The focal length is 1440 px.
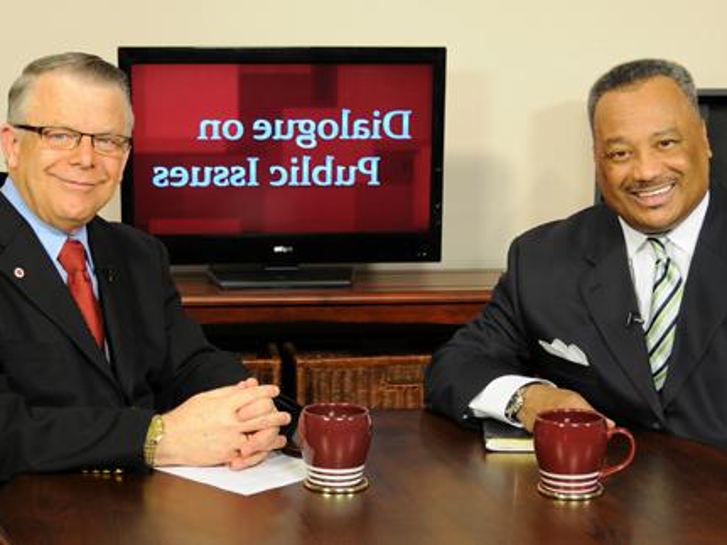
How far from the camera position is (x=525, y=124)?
4.48 metres

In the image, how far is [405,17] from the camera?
14.4 ft

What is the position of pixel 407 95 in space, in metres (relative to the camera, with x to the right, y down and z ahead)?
(0.13, -0.51, 4.12)

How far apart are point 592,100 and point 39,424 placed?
47.1 inches

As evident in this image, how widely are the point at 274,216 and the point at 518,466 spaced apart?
2.08 m

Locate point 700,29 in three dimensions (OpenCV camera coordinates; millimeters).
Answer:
(1068, -769, 4547)

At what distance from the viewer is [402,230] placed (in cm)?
418

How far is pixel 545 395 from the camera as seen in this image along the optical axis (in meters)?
2.36

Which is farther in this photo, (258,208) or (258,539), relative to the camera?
(258,208)

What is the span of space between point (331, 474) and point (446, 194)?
255 centimetres

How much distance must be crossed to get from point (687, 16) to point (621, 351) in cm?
228

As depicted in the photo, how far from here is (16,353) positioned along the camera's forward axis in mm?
2351

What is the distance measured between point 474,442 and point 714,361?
486 mm

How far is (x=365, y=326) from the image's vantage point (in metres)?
4.47

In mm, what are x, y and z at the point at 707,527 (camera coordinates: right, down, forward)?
(449, 333, 1874)

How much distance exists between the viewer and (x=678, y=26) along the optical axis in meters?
4.54

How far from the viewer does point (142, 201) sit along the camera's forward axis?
4.07 metres

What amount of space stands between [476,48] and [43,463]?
264 cm

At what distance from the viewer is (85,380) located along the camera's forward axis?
2429 mm

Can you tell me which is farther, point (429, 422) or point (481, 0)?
point (481, 0)

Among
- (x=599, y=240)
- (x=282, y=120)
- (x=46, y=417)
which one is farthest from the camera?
(x=282, y=120)

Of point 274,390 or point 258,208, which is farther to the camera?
point 258,208

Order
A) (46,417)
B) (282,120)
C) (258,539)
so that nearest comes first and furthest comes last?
(258,539) → (46,417) → (282,120)
